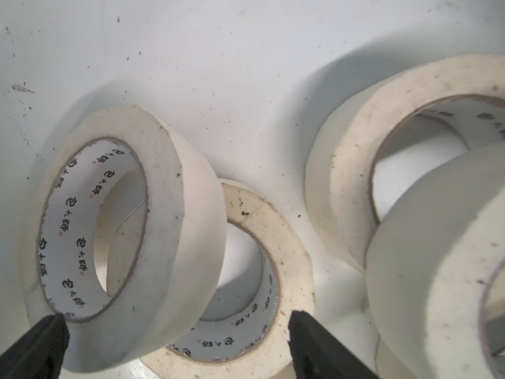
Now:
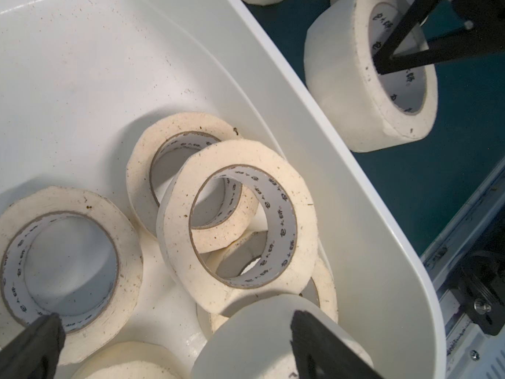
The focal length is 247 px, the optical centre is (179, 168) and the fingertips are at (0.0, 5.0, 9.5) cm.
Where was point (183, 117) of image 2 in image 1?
[461, 65]
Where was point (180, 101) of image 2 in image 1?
[425, 24]
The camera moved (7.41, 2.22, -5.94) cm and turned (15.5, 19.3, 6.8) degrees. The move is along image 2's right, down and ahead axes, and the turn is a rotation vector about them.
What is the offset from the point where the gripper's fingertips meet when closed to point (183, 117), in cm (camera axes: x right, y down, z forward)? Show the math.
In image 1: (461, 65)
Lens distortion: small
Without the rotation = (461, 65) rotated by (-15.5, -19.3, -6.8) degrees = (301, 133)
Parallax in x = 301 - 183 = 118 px
Pixels from centre = 301 - 179 = 122 px
Depth = (focal length · move right - pixels from centre · move ahead) / parallax = (247 · 7.41 - 122 · (-5.94)) / 118 = (1830.27 - (-724.68)) / 118 = 2554.95 / 118 = 21.7 cm
Right of the camera ≈ 0.3 cm
Down from the camera ≈ -4.2 cm
Offset = (right, down, depth) - fingertips = (0.3, -4.2, 21.7) - (0.0, 5.0, 9.5) = (0.3, -9.2, 12.2) cm
Would the fingertips close on that exact spot? no
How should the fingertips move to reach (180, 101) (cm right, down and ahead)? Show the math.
In image 1: (425, 24)
Lens distortion: small
Without the rotation = (425, 24) rotated by (-15.5, -19.3, -6.8) degrees = (273, 106)
Parallax in x = 273 - 180 = 93 px
Pixels from centre = 273 - 179 = 94 px
Depth = (focal length · move right - pixels from centre · move ahead) / parallax = (247 · 7.41 - 94 · (-5.94)) / 93 = (1830.27 - (-558.36)) / 93 = 2388.63 / 93 = 25.7 cm
Right of the camera ≈ 0.1 cm
Down from the camera ≈ -6.5 cm
Offset = (right, down, depth) - fingertips = (0.1, -6.5, 25.7) - (0.0, 5.0, 9.5) = (0.1, -11.5, 16.2) cm
Would the fingertips close on that exact spot? no
